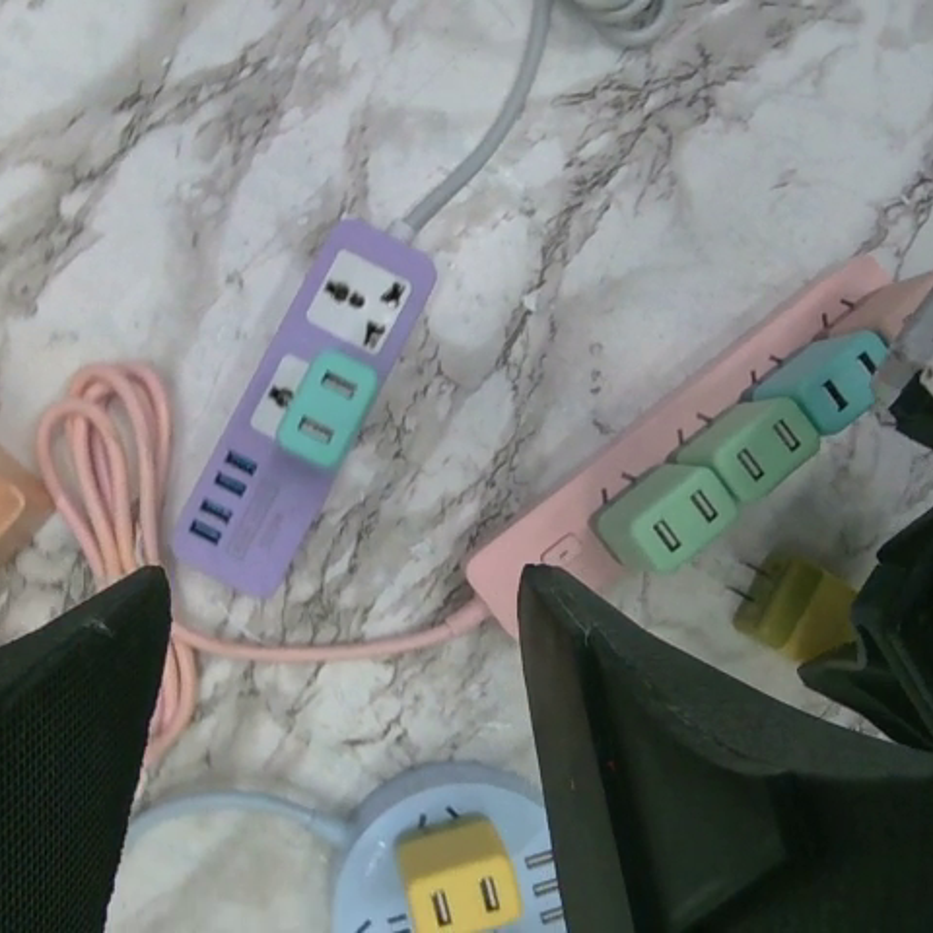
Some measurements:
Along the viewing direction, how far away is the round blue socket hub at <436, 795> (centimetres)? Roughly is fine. 35
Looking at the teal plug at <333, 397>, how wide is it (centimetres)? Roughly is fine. 3
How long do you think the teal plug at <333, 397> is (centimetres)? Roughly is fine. 4
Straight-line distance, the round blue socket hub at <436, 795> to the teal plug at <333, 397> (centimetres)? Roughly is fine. 17
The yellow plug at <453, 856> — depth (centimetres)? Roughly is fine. 31
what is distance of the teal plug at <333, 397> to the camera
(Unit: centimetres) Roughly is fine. 30
